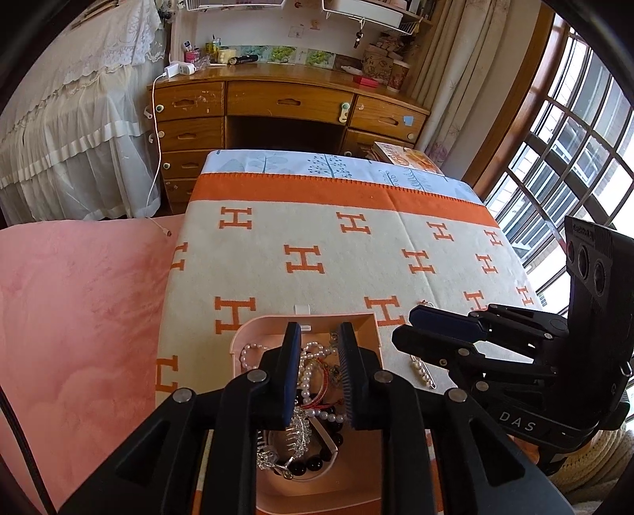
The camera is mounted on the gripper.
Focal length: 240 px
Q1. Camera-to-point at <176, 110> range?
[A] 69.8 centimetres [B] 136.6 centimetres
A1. A

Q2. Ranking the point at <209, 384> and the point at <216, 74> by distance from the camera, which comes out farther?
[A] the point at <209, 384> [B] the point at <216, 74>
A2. B

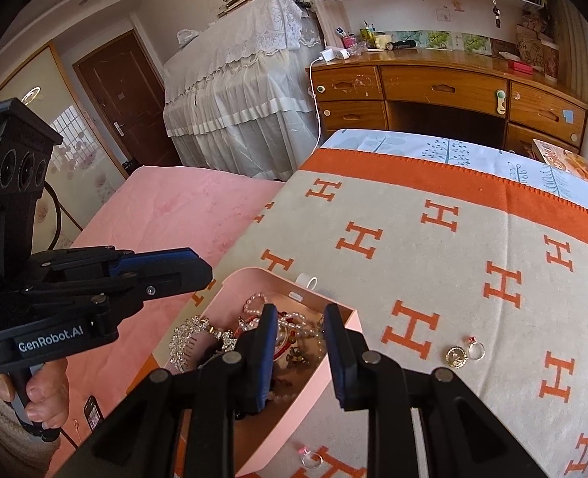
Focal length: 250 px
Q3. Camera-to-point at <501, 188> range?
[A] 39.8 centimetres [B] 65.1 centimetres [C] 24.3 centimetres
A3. C

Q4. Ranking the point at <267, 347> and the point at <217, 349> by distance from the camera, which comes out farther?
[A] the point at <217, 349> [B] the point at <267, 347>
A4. A

